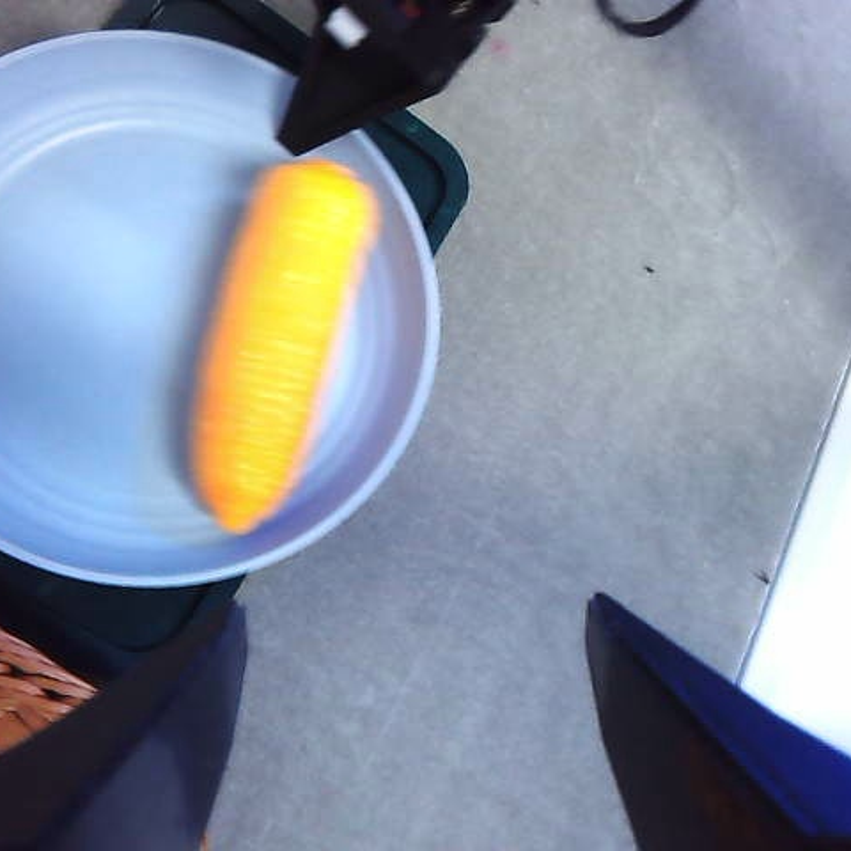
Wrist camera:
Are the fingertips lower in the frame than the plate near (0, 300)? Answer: Yes.
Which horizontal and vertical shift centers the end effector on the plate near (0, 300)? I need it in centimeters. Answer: Left 15.9 cm and up 0.8 cm.
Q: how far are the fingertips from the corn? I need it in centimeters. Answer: 18.7 cm.
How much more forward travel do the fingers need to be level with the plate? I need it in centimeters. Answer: 19.9 cm.
